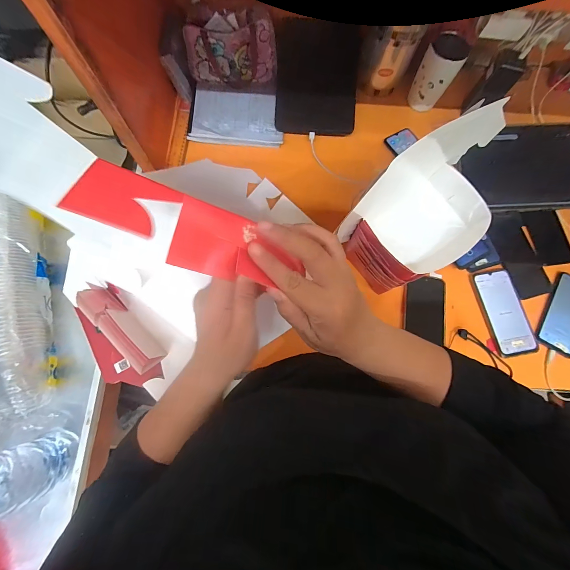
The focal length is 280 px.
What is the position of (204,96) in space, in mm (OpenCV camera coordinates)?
(-183, -427, 625)

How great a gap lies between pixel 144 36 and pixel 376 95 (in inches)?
20.21

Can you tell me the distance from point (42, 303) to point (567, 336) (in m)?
0.983

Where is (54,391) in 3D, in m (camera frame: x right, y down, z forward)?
(-0.399, 0.185, 0.479)

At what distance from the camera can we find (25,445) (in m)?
0.429

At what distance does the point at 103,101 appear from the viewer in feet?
1.340

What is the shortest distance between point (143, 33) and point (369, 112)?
0.481 metres

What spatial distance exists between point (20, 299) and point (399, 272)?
25.21 inches

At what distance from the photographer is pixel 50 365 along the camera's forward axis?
1.547ft

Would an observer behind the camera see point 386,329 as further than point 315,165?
No

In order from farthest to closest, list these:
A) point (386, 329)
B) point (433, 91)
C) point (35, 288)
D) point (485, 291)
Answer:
1. point (433, 91)
2. point (485, 291)
3. point (35, 288)
4. point (386, 329)

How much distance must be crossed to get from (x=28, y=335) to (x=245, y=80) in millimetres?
660

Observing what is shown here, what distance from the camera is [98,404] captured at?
0.499 meters

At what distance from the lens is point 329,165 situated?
2.022 feet

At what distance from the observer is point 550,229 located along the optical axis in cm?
59.0

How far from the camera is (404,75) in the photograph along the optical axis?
0.635 metres

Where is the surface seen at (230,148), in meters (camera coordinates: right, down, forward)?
(-0.121, -0.307, 0.621)

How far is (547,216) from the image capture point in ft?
1.920

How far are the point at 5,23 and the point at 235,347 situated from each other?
0.603 meters

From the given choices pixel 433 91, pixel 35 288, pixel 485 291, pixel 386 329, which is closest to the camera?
pixel 386 329

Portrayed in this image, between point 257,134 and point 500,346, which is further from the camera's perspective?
point 257,134

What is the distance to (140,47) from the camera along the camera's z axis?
0.518 metres
